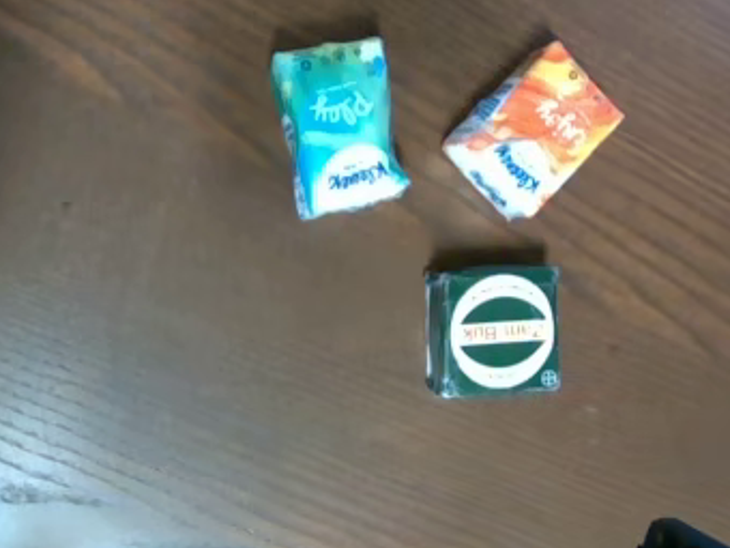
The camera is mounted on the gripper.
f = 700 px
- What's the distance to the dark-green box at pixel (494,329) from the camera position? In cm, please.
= 34.9
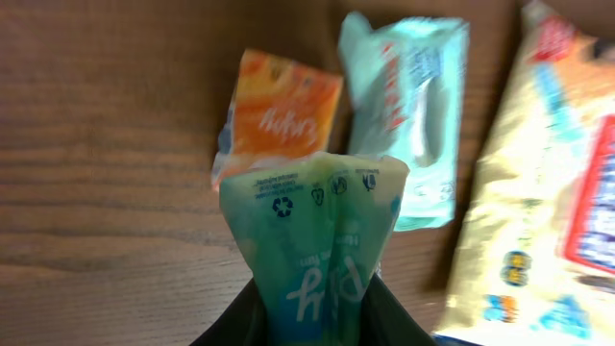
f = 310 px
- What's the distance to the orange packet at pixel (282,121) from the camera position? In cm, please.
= 15.2
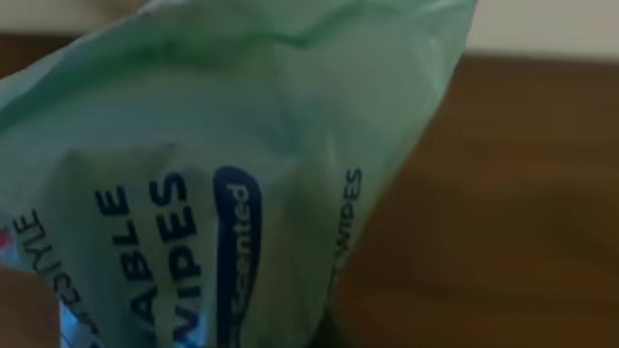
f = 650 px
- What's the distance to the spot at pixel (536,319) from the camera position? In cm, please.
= 29.0
